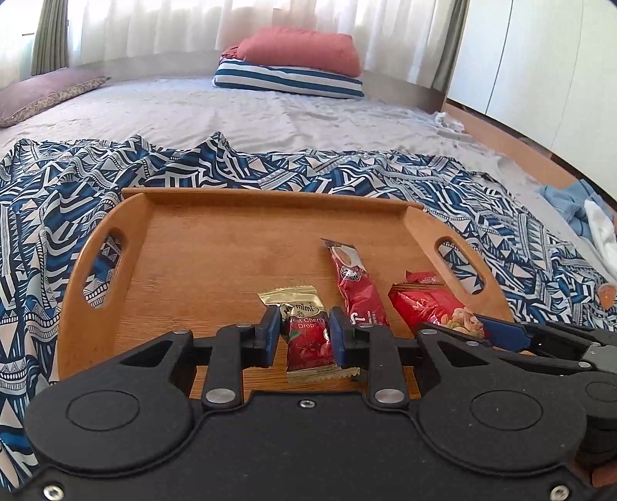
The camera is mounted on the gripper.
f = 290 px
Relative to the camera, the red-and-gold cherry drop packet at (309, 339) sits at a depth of 5.5 in.
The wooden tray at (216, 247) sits 10.0 in from the camera.
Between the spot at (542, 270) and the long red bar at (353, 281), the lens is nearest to the long red bar at (353, 281).
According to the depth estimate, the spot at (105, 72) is 41.7 in from the camera.
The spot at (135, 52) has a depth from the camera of 41.4 in.
